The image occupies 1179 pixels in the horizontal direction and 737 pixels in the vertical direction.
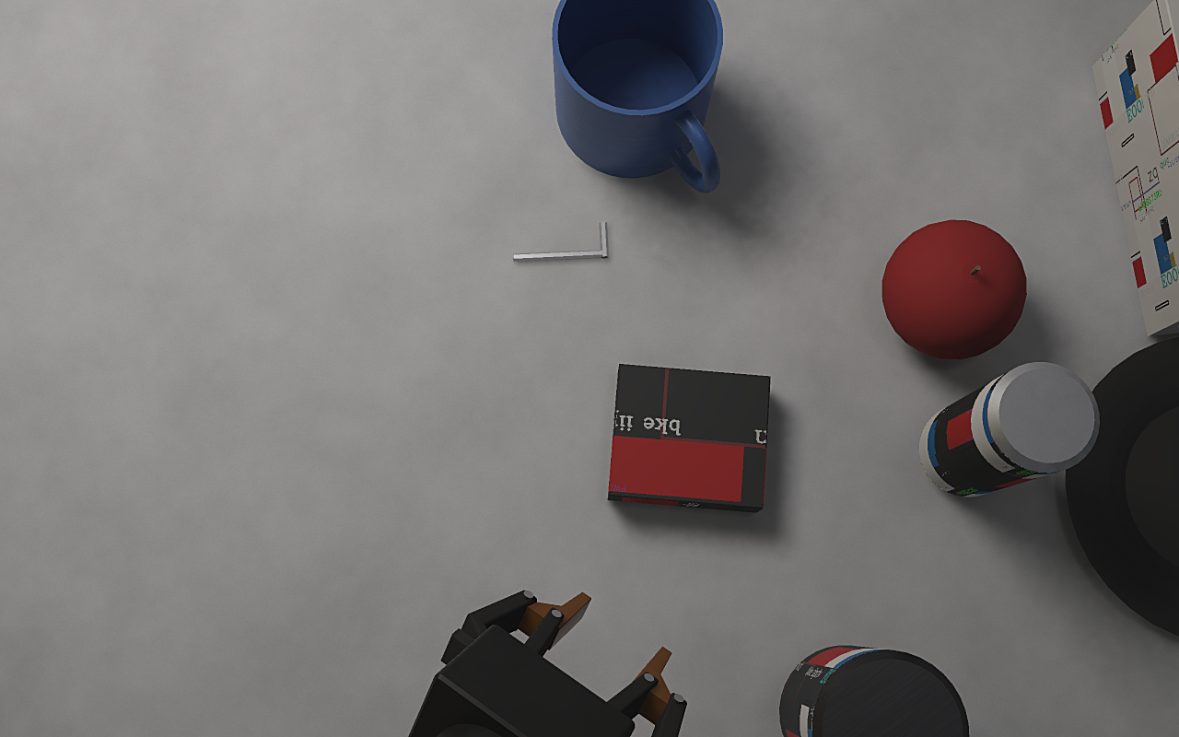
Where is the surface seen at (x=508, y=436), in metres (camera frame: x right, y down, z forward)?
(-0.046, 0.039, 0.729)

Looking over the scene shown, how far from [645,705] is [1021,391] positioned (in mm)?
232

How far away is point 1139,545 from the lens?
71.2cm

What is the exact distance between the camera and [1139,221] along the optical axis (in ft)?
2.410

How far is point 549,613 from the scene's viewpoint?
54.7 centimetres

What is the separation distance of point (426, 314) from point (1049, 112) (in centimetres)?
39.4

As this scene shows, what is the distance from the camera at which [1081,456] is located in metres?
0.596

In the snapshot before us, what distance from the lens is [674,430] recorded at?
701 millimetres

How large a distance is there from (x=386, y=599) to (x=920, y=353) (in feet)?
1.107

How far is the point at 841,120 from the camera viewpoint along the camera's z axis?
0.767m

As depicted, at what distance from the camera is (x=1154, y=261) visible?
72.2cm

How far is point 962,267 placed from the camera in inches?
26.59

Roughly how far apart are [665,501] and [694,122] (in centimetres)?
20.6

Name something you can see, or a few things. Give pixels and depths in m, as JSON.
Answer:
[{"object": "mug", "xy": [637, 76], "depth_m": 0.768}, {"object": "box", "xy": [689, 438], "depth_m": 0.701}]

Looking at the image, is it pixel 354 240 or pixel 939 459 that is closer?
pixel 939 459

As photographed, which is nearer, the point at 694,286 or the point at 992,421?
the point at 992,421

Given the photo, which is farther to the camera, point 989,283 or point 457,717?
point 989,283

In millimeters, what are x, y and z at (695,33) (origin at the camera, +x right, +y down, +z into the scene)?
(61, -191, 724)
